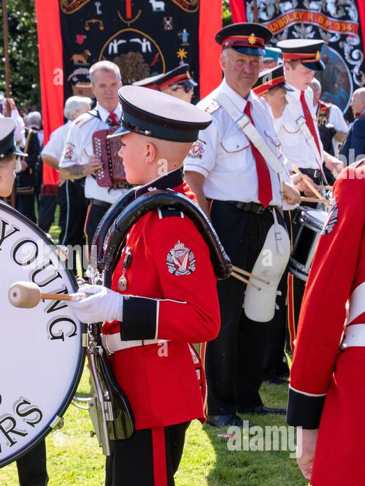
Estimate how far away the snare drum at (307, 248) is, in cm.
475.4
